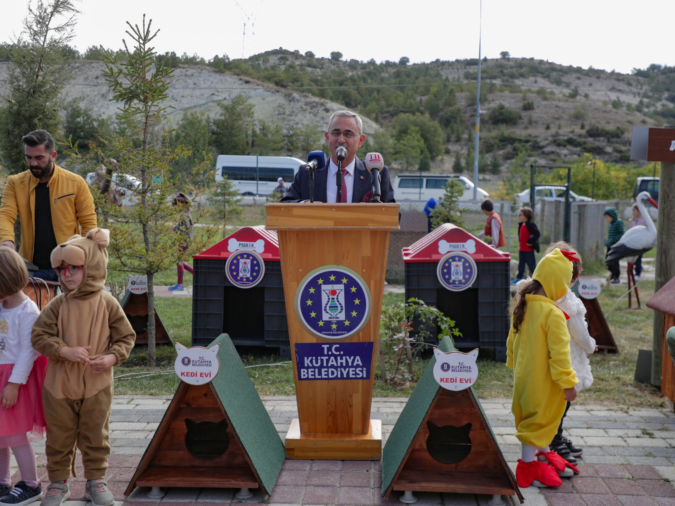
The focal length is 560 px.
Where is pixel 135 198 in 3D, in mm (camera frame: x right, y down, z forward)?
(-2012, -541, 5624)

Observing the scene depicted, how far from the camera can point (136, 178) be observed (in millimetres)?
5577

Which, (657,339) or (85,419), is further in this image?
(657,339)

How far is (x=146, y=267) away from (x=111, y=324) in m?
2.70

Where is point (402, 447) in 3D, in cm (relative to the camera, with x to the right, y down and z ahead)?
(37, 110, 318)

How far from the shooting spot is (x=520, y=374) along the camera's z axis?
328 cm

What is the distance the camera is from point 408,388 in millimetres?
5143

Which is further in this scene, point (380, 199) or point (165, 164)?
point (165, 164)

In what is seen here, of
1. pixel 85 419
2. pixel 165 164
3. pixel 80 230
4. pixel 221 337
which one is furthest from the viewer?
pixel 165 164

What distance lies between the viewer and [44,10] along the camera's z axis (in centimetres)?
1095

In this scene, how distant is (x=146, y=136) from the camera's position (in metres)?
5.58

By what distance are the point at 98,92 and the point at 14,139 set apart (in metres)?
62.3

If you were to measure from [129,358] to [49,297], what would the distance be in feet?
8.07

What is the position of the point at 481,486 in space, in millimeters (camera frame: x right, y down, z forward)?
(780, 1264, 3032)

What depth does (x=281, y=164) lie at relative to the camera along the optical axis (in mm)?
31769

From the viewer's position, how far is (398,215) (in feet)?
10.2

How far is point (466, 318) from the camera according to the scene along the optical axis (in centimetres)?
629

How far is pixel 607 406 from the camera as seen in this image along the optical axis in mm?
4767

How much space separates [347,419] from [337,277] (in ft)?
3.05

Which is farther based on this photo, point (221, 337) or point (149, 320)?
point (149, 320)

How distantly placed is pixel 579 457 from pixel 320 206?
243 centimetres

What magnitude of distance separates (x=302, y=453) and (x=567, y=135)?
7012 centimetres

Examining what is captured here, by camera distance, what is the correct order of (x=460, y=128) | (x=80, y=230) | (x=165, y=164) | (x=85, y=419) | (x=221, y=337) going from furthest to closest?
1. (x=460, y=128)
2. (x=165, y=164)
3. (x=80, y=230)
4. (x=221, y=337)
5. (x=85, y=419)
